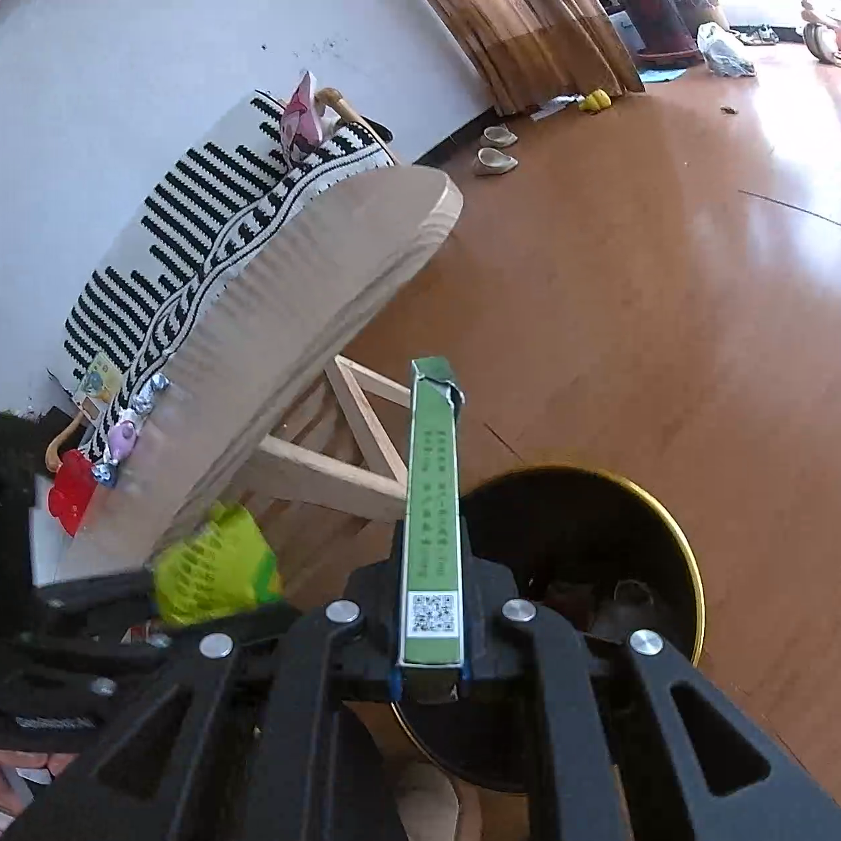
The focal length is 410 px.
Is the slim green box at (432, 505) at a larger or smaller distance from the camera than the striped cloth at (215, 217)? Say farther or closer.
closer

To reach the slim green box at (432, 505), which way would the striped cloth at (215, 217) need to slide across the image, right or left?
right

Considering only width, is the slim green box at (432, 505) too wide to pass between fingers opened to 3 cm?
no

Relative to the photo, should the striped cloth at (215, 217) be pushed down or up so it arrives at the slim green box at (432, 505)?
down

